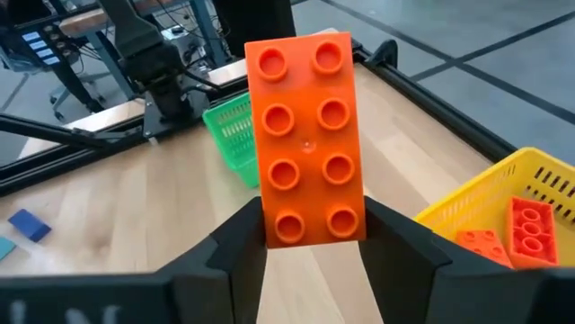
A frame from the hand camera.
Question: Figure out the length of the orange block.
Answer: 2.5 inches

Question: From this photo, how wide is the orange block?
Answer: 1.3 inches

Question: depth of the orange block
Answer: 3.6 inches

